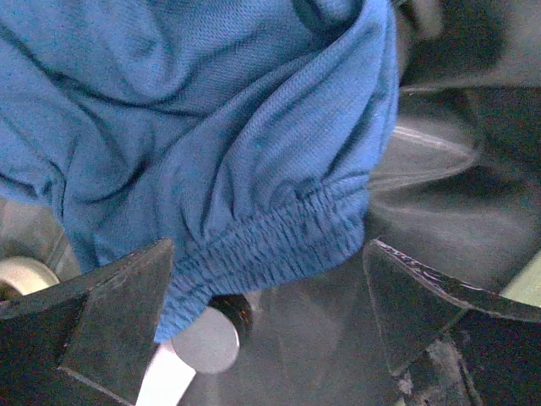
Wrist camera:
1. Where along the depth axis is pixel (180, 359), counting from the camera? (Unit: cm) No need to be exact.
roughly 20 cm
2. Is pixel (270, 355) less than 55 cm from the camera?
yes
3. Depth-wise, which is further back, pixel (432, 71) or pixel (78, 60)?
pixel (432, 71)
4. Estimate depth: pixel (506, 41). (Unit: cm) No need to be exact.
roughly 13 cm
